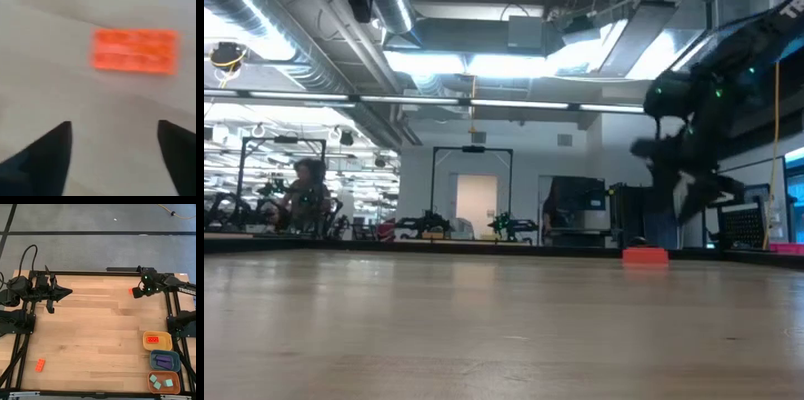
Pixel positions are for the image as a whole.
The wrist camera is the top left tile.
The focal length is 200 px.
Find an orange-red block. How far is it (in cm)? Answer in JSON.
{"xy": [134, 50], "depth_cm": 15.4}
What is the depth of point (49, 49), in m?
0.182
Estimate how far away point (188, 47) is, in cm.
15.3
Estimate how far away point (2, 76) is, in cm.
19.3
